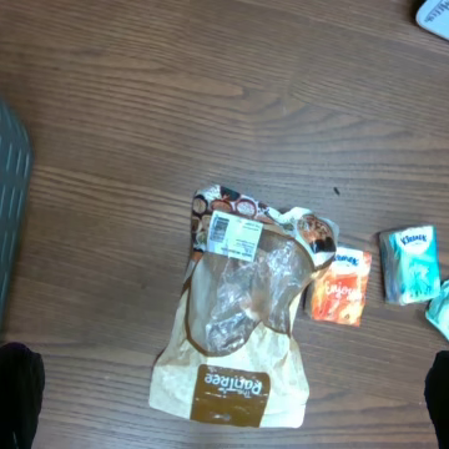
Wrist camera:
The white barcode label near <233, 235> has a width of 48 mm.
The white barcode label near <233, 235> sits 378 mm from the camera.
